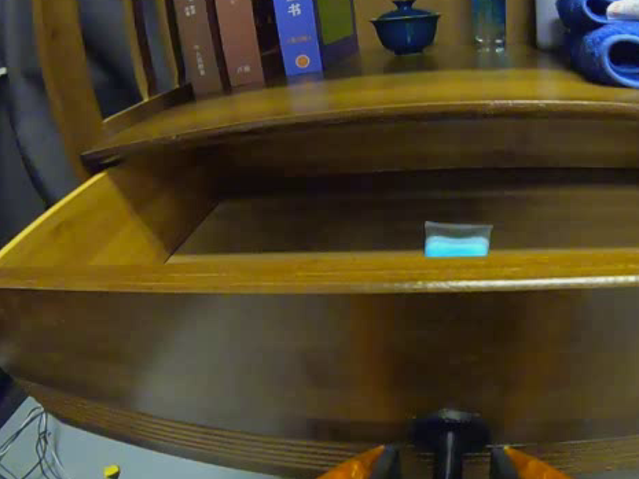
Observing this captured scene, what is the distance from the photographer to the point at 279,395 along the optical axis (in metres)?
0.145

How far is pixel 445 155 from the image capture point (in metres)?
0.390

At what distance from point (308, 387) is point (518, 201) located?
0.259 metres

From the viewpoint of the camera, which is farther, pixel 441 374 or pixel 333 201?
pixel 333 201

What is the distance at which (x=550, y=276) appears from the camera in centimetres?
9.8

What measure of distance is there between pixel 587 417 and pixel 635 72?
0.791ft

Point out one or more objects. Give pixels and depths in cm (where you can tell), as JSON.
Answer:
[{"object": "small pale-blue packet", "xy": [458, 239]}, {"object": "open wooden drawer", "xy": [466, 343], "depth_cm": 11.2}]

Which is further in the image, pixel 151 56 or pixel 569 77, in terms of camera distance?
pixel 151 56

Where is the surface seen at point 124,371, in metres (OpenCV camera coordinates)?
(-0.084, 0.058, 0.167)

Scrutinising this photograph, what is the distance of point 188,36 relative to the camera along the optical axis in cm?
40.6

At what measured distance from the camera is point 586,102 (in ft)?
0.647

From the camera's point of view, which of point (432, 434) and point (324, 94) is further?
point (324, 94)

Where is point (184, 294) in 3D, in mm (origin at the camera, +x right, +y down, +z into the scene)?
(-41, 18, 131)

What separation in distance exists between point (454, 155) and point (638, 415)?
12.55 inches

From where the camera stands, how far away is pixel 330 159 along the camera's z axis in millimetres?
427

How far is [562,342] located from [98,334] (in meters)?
0.164

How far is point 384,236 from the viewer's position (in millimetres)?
319

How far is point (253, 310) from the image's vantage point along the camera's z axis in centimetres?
12.6
